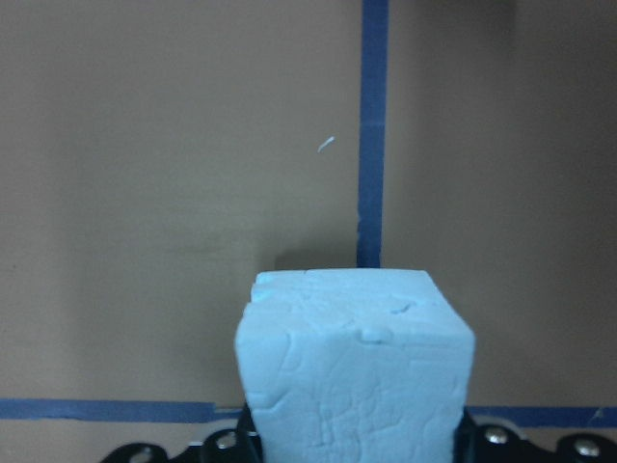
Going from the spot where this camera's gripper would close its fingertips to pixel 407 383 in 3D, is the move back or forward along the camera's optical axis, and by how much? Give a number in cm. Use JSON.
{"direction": "back", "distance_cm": 4.4}

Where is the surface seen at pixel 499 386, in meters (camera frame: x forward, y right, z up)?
(0.191, 0.081, -0.065)

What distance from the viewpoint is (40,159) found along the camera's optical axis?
0.583 ft

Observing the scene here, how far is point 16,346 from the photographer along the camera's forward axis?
0.191m

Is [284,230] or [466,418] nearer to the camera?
[466,418]

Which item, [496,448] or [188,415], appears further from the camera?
[188,415]

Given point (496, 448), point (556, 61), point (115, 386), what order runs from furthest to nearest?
point (115, 386) > point (556, 61) > point (496, 448)

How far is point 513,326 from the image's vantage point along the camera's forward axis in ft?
0.612

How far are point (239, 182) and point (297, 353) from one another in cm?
8.5

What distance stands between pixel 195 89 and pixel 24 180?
7.9cm

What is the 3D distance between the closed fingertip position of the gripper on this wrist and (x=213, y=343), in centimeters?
6.2

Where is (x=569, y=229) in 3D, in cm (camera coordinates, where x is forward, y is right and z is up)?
(18.0, 10.4, 0.2)

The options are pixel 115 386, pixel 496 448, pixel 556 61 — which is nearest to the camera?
pixel 496 448

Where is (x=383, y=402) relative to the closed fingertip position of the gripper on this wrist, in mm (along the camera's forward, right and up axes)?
(-43, 7, 13)

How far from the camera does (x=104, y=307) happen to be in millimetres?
187

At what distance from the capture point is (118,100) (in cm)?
17.4

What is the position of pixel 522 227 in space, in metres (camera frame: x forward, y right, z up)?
(0.180, 0.085, 0.002)

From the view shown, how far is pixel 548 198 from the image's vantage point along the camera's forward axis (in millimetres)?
178

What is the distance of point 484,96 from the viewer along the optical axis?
0.172m

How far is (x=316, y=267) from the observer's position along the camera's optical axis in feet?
0.602

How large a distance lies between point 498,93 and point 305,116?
0.245ft

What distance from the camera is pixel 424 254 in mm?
182

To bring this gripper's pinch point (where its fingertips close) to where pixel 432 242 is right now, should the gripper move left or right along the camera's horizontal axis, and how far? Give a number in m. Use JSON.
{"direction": "right", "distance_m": 0.037}

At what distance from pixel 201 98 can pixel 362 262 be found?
91 mm

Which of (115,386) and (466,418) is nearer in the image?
(466,418)

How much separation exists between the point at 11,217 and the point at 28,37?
0.233ft

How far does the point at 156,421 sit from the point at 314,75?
16.0 centimetres
